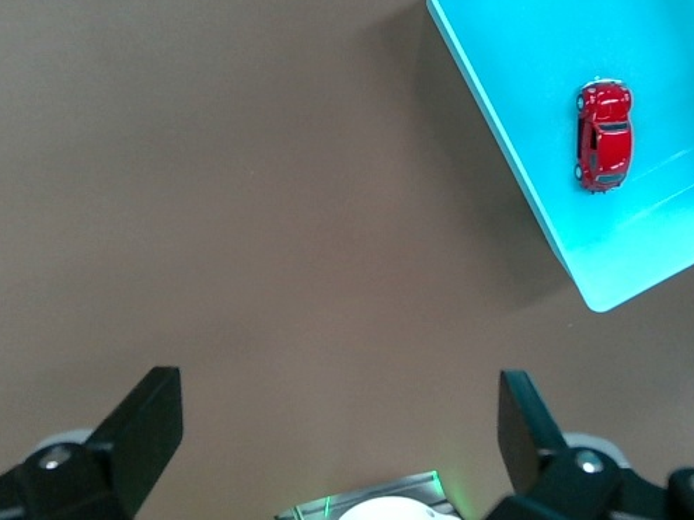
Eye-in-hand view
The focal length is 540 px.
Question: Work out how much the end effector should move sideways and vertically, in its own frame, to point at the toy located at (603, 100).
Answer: Right by 22.1 cm / up by 9.9 cm.

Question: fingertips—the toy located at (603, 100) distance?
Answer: About 42.6 cm.

